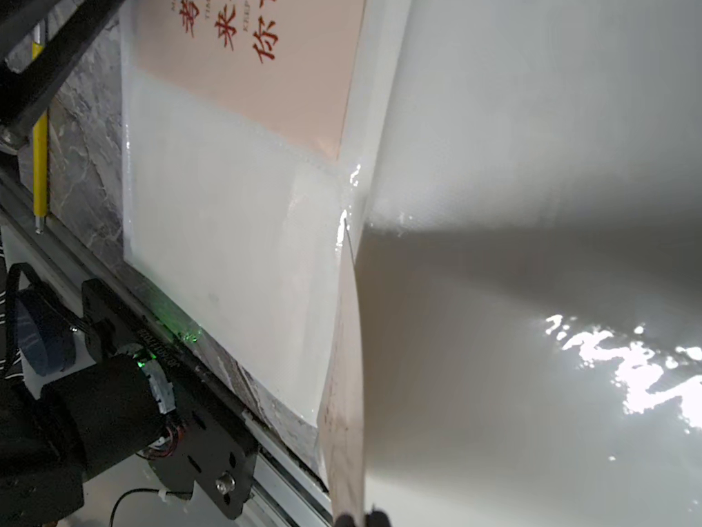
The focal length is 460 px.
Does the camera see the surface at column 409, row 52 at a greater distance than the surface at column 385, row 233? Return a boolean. False
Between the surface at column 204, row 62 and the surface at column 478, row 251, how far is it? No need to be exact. 15 cm.
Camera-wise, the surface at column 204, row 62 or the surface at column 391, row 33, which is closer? The surface at column 391, row 33.
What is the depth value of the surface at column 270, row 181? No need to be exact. 20 cm.
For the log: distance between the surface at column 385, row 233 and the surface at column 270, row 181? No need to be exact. 6 cm.
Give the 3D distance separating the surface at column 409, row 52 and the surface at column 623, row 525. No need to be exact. 14 cm.
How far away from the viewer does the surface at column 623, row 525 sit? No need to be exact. 13 cm.
